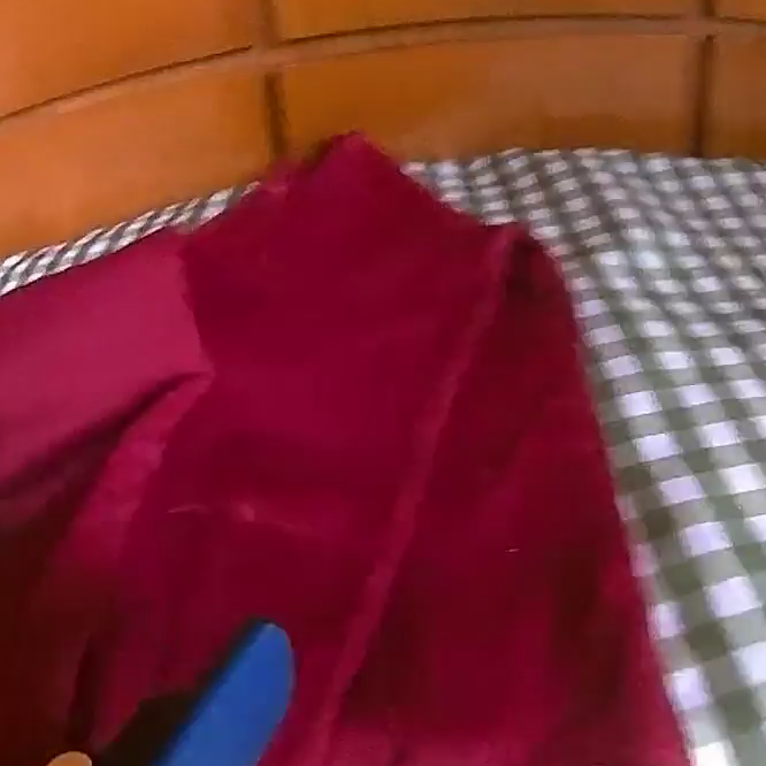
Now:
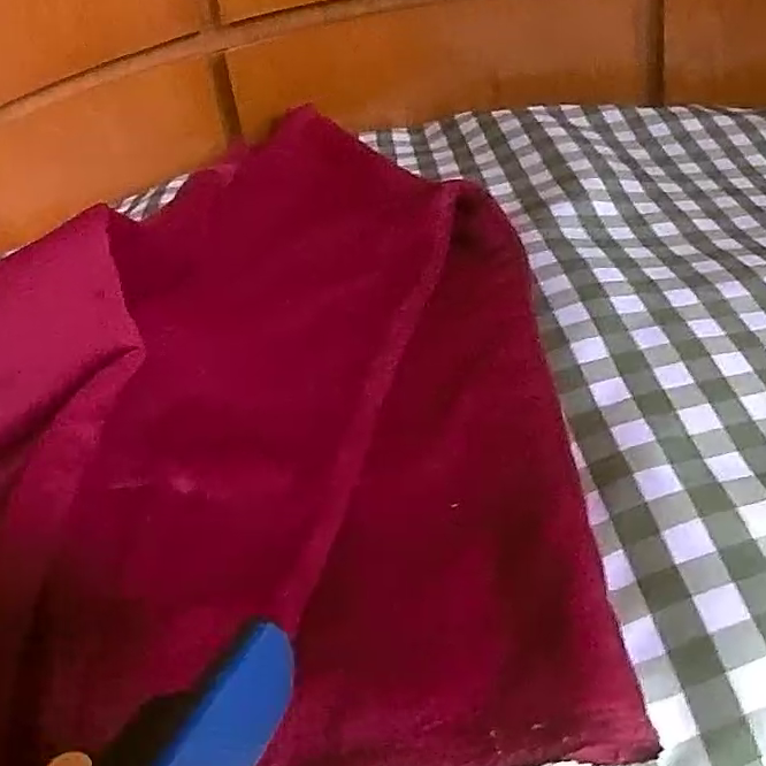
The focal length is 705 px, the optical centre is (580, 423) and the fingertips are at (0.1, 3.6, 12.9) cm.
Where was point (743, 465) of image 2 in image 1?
out of view
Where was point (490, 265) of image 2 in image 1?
[541, 311]
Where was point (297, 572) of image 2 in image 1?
[359, 607]
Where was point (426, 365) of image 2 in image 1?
[478, 407]
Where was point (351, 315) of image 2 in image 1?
[408, 354]
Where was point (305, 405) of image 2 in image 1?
[356, 437]
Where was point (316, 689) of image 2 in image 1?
[377, 723]
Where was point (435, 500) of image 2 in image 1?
[493, 544]
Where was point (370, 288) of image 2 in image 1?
[427, 328]
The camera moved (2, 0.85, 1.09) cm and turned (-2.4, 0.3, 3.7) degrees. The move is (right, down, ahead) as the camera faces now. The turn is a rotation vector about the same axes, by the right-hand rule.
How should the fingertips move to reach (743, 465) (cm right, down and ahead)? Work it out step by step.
In image 1: out of view, so can't triangulate
Depth by eye ≈ 25.5 cm
Right of the camera = (x - centre x) × depth / focal length = (743 - 580) × 25.5 / 705 = 5.9 cm
Down from the camera = (y - centre y) × depth / focal length = (465 - 423) × 25.5 / 705 = 1.5 cm
Offset = (right, down, depth) - fingertips = (5.9, 1.5, 25.5) - (0.1, 3.6, 12.9) = (5.8, -2.1, 12.6) cm
Between the fingers? no
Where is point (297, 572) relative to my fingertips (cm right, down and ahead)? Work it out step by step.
In image 1: (359, 607)
Lens distortion: too large to triangulate
Depth by eye ≈ 22.7 cm
Right of the camera ≈ -9.8 cm
Down from the camera ≈ 5.2 cm
Offset = (right, down, depth) - fingertips = (-9.8, 5.2, 22.7) - (0.1, 3.6, 12.9) = (-9.9, 1.6, 9.8) cm
Between the fingers? no
